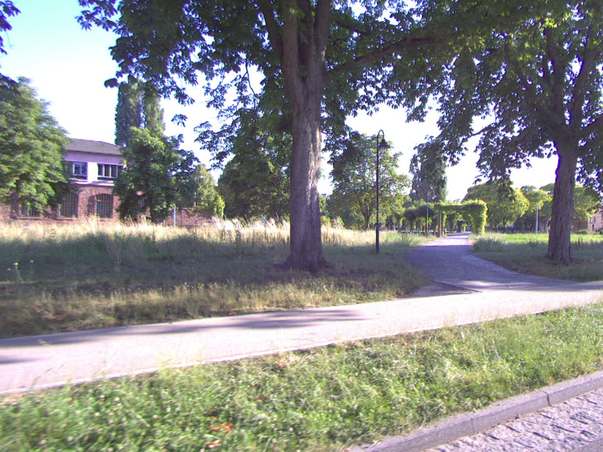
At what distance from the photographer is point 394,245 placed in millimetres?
18647

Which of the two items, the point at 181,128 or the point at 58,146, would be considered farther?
the point at 58,146

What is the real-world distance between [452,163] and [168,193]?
2123 cm

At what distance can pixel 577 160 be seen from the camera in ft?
46.7

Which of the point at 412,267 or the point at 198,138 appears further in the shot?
the point at 412,267

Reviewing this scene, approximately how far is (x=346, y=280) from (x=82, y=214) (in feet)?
129

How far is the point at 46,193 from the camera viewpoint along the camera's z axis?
26579 mm

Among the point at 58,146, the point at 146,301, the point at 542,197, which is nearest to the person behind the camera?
the point at 146,301

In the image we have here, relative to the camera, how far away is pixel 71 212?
1600 inches

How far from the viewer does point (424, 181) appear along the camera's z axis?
52.5 ft

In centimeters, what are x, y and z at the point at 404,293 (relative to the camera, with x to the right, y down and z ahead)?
(213, 133, 818)

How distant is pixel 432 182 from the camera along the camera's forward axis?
1635 centimetres

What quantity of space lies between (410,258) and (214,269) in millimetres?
7183

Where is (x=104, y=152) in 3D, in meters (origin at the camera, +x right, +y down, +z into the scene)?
(-20.39, -7.37, 42.76)

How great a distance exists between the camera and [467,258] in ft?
47.1

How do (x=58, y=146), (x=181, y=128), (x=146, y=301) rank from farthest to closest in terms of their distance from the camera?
(x=58, y=146) → (x=181, y=128) → (x=146, y=301)

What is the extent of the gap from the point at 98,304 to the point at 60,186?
26.0m

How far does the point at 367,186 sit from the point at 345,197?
2.48 metres

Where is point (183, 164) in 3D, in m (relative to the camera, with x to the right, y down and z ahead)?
(-9.45, -4.76, 32.98)

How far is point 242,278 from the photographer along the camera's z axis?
27.3 feet

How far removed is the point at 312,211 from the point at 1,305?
557cm

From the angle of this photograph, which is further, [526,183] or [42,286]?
[526,183]

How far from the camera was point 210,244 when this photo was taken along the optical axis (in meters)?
16.8
